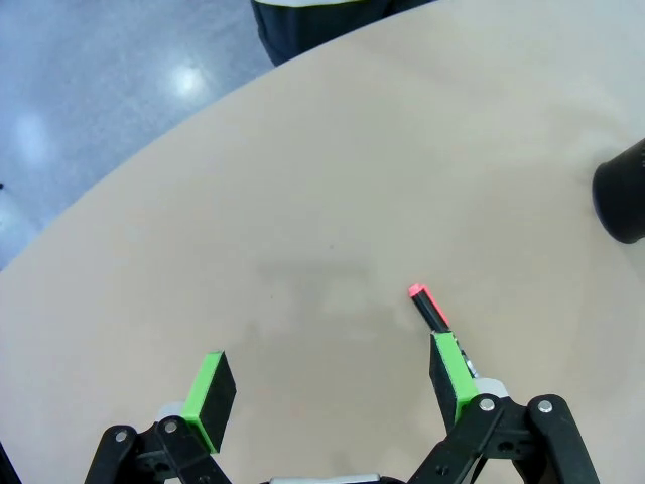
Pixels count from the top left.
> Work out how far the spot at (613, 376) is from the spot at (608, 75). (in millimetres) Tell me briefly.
Looks like 326 mm.
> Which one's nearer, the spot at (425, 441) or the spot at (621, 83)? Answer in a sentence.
The spot at (425, 441) is nearer.
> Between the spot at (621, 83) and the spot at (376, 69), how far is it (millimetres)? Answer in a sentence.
It's about 302 mm.
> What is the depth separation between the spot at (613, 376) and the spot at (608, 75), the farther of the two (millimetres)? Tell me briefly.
55 mm, approximately.
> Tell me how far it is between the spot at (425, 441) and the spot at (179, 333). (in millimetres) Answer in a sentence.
I get 203 mm.
